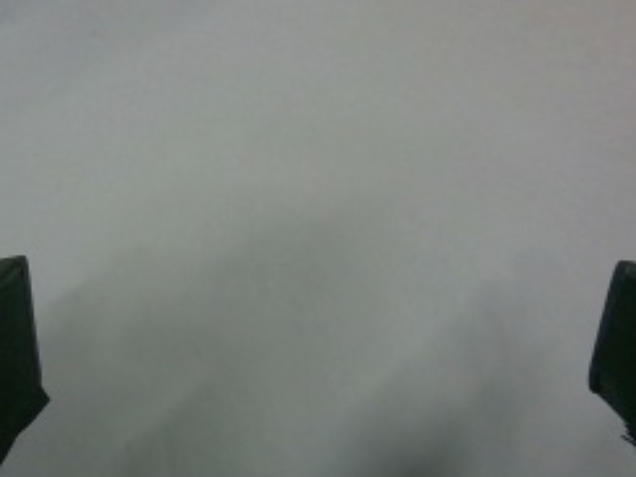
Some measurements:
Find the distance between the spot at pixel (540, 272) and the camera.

around 15.2 centimetres

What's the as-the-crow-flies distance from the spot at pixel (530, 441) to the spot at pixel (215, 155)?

around 10.8 centimetres

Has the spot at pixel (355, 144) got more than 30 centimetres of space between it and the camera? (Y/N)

N

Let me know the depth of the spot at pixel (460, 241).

around 15.4 centimetres

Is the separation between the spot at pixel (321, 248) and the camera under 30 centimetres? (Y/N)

Y

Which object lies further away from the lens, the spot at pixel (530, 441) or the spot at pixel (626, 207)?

the spot at pixel (626, 207)

